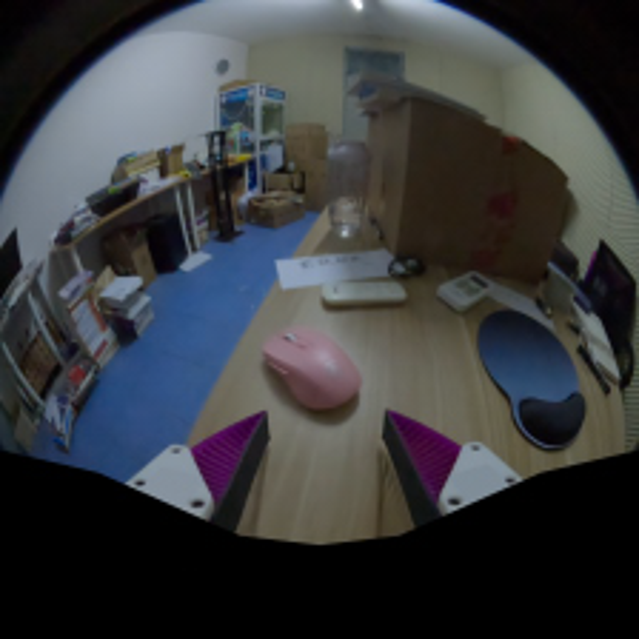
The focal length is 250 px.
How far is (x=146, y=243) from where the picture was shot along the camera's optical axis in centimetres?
160.2

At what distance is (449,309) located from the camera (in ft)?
1.12

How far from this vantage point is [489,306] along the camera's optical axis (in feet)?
1.15

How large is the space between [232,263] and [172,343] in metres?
0.91

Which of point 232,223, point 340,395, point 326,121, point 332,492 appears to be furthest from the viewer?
point 326,121

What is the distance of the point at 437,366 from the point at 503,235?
334 millimetres

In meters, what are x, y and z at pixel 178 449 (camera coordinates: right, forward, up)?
(-0.069, 0.094, -0.063)

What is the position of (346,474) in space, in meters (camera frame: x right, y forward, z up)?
(0.022, 0.175, -0.128)

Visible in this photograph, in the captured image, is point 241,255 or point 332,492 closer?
point 332,492

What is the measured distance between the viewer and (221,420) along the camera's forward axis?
209mm

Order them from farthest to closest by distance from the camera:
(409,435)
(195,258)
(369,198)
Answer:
1. (195,258)
2. (369,198)
3. (409,435)

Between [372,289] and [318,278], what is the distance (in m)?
0.09

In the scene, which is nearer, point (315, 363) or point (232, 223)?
point (315, 363)

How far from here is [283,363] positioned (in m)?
0.23

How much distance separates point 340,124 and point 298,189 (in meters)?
1.26

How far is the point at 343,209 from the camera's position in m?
0.49

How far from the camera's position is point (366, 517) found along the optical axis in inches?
5.65

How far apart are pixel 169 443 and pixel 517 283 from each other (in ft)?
4.22

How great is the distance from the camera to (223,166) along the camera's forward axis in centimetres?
204.2

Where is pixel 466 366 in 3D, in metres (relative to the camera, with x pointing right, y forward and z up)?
(0.175, 0.259, -0.057)

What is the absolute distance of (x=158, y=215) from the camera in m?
1.73

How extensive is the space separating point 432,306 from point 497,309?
135 millimetres

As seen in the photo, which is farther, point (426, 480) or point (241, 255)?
point (241, 255)
